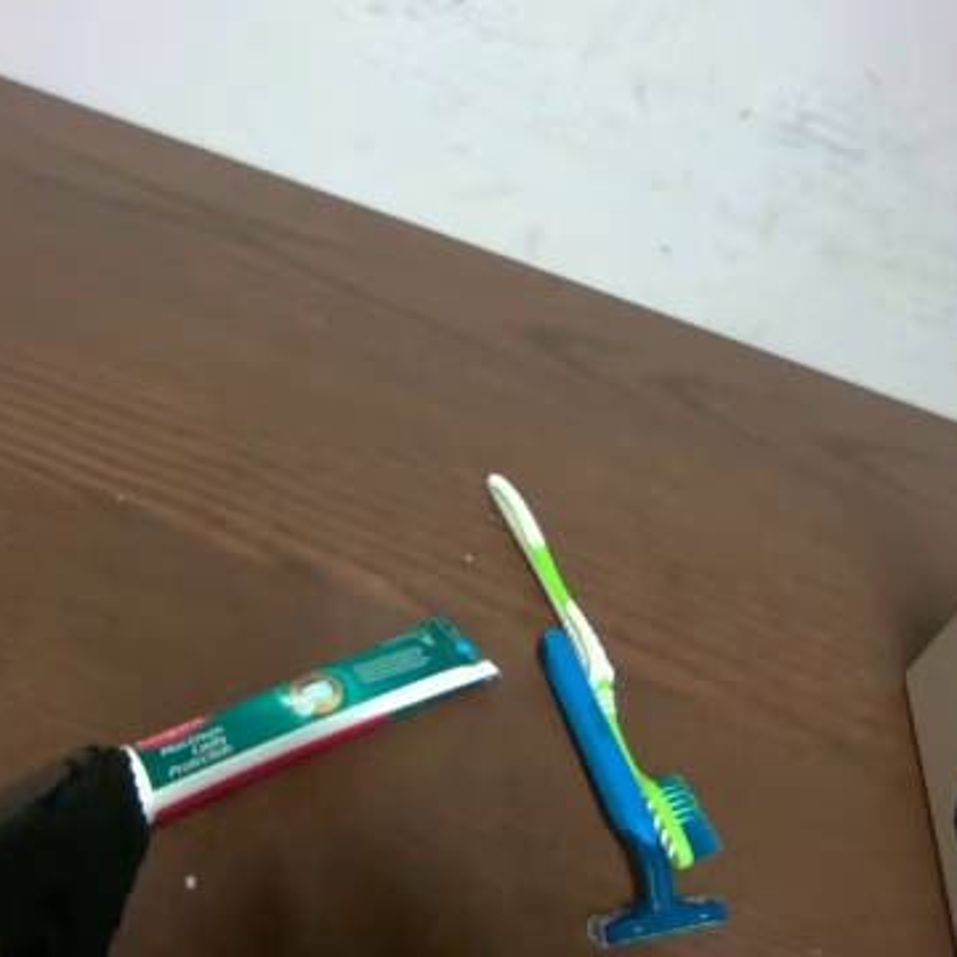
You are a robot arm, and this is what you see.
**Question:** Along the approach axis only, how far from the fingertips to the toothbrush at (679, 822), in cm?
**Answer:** ~12.6 cm.

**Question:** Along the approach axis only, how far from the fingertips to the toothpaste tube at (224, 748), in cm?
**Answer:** ~10.9 cm.

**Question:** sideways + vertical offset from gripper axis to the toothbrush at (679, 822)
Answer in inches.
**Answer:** 1.9 in right, then 5.7 in down.

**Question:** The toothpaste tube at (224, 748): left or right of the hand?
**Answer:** Left.

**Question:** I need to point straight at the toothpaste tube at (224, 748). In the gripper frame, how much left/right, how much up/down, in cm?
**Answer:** 8.4 cm left, then 9.7 cm down.

